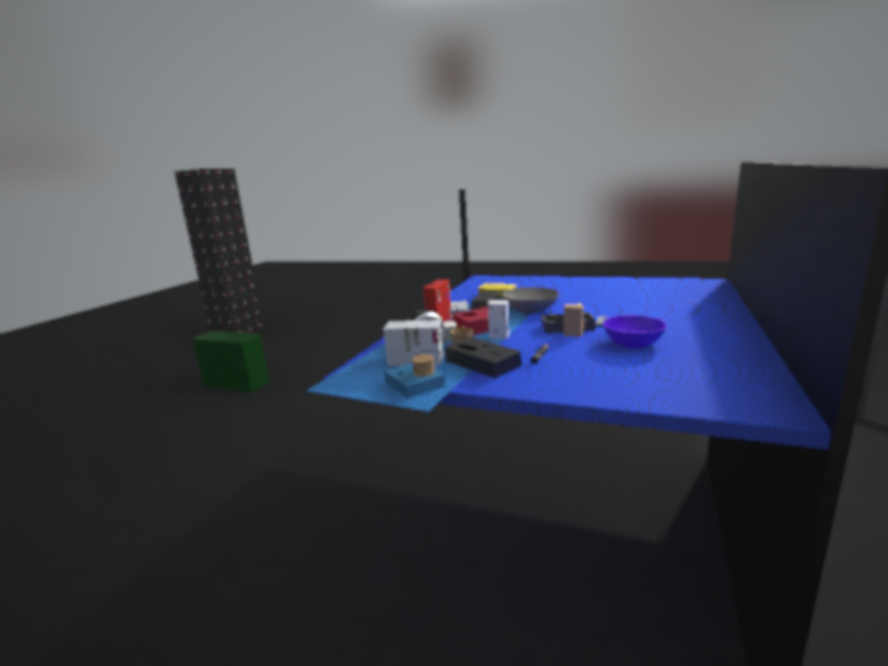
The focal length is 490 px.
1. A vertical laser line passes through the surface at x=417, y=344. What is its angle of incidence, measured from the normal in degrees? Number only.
90
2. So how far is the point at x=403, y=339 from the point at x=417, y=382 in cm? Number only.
15
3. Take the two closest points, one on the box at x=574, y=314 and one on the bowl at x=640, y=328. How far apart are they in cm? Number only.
5
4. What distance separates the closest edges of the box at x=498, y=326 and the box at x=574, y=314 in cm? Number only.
12
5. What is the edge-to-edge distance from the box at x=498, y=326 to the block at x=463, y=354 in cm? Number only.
8
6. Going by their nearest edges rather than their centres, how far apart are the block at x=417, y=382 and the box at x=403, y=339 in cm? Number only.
3
